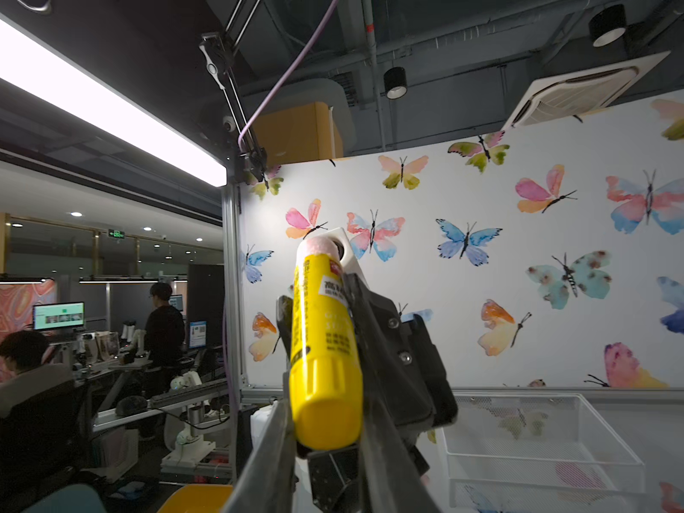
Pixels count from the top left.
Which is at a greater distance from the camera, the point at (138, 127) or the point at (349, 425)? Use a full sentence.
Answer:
As for the point at (138, 127) and the point at (349, 425), the farther away is the point at (138, 127).
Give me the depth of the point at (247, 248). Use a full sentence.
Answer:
Seen from the camera, the point at (247, 248) lies at a depth of 745 mm.
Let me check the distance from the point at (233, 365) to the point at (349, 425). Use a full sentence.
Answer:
From the point at (233, 365) to the point at (349, 425) it is 701 mm.
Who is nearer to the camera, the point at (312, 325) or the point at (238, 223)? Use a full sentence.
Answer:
Looking at the point at (312, 325) and the point at (238, 223), what sits nearer the lens is the point at (312, 325).
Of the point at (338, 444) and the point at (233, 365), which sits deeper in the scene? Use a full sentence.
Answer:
Looking at the point at (338, 444) and the point at (233, 365), the one further back is the point at (233, 365).
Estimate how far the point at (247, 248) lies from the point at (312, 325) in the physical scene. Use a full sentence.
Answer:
The distance separating the point at (312, 325) and the point at (247, 248) is roughly 688 mm.
